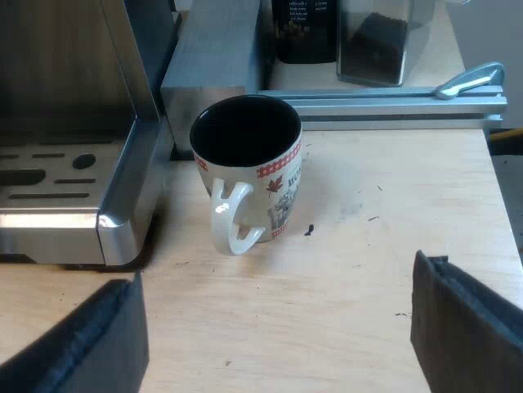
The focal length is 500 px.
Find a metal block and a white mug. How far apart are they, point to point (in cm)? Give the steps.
Metal block: at (208, 57), depth ≈ 47.6 cm
White mug: at (248, 172), depth ≈ 33.9 cm
Difference across the image ≈ 12.5 cm
Depth difference = 47.6 - 33.9 = 13.7 cm
Distance = sqrt(difference across the image^2 + depth difference^2) = sqrt(12.5^2 + 13.7^2) = 18.5 cm
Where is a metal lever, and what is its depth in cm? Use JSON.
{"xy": [470, 79], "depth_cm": 48.2}
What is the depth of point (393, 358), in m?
0.342
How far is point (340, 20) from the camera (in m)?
0.539
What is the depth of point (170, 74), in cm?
46.0
